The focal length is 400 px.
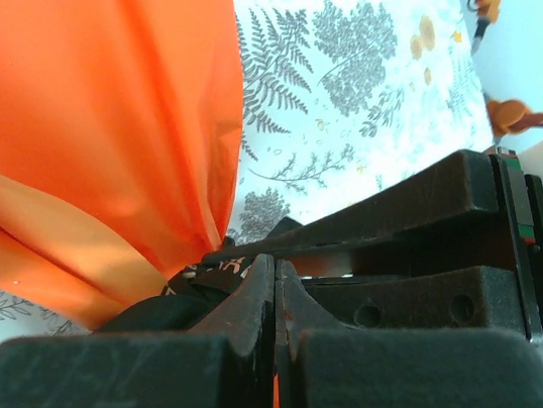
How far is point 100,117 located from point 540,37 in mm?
651

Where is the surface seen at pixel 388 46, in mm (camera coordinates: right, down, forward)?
(126, -169, 429)

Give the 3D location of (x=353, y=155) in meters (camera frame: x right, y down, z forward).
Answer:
(0.079, -0.047, 0.380)

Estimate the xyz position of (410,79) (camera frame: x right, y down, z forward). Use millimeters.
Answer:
(160, -144, 459)

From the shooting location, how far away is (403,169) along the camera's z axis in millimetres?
439

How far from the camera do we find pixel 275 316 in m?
0.090

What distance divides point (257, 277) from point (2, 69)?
0.142 meters

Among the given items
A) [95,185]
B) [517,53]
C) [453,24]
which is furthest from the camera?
[517,53]

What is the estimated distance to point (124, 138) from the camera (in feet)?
0.642

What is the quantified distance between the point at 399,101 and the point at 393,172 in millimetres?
81

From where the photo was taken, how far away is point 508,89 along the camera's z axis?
0.643m

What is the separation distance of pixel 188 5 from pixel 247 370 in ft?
0.686

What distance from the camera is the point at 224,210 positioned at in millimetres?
225

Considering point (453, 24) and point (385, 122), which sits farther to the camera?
point (453, 24)

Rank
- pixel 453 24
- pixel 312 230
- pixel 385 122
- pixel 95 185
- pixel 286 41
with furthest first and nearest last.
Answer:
pixel 453 24 > pixel 385 122 > pixel 286 41 > pixel 95 185 > pixel 312 230

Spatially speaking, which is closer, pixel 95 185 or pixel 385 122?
pixel 95 185

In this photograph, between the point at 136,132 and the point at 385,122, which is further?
the point at 385,122

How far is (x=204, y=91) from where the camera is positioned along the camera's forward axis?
0.694 feet

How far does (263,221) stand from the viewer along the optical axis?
0.988 ft

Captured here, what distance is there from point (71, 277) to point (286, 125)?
20.4 centimetres

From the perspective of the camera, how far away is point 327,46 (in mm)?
360

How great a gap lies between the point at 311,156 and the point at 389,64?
0.552ft

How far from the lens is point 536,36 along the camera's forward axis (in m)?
0.585
